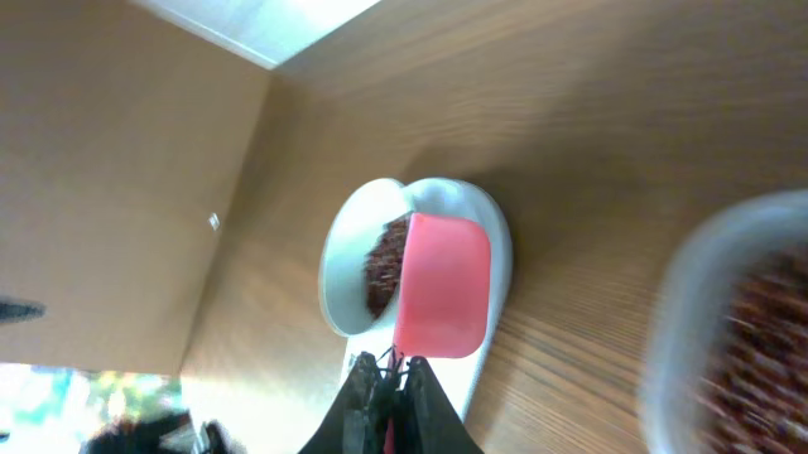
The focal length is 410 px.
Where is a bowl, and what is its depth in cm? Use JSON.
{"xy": [380, 202], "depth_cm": 34.0}
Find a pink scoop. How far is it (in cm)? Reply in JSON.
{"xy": [445, 284], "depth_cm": 9.8}
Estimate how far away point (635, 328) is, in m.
0.227
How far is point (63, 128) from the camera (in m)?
0.841
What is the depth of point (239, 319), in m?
0.750
